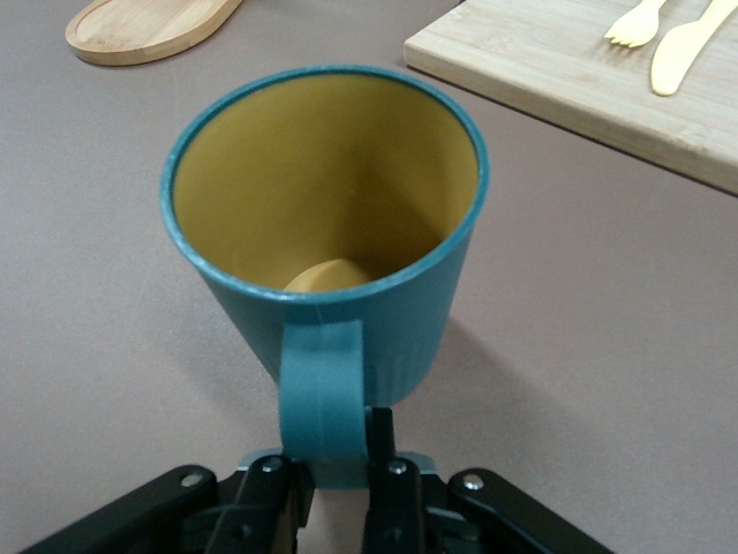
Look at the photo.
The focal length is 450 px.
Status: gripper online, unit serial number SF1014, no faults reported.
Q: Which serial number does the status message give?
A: The serial number given is SF1014.
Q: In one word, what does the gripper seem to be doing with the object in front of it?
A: Grasping
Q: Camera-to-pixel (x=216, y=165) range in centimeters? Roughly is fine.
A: 13 cm.
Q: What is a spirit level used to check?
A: A spirit level is used to check whether a surface is perfectly horizontal or vertical.
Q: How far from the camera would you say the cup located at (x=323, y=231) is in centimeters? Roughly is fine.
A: 18 cm.
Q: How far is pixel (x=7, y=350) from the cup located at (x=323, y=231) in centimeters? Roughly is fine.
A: 16 cm.
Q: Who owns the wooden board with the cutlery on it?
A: I can't tell from the photo who owns the board.
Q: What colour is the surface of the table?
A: Greyish brown
